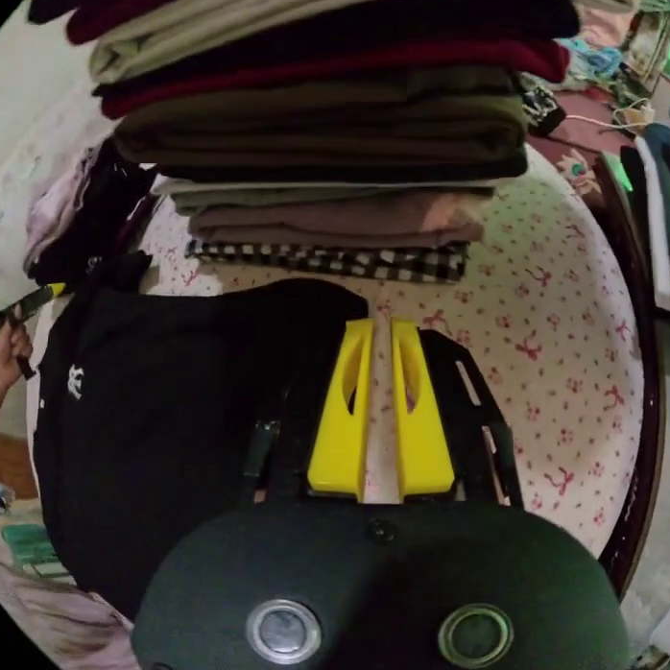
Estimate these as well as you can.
1. Point column 484, row 187 is how far from the camera?
approx. 9.9 inches
2. How far is point column 484, row 187 away from point column 279, row 215?
approx. 9.8 inches
3. Measure the straight-line distance from point column 578, row 503 to point column 518, row 377.
approx. 7.3 inches
4. So which is further, point column 437, row 105 or point column 321, row 122?
point column 321, row 122
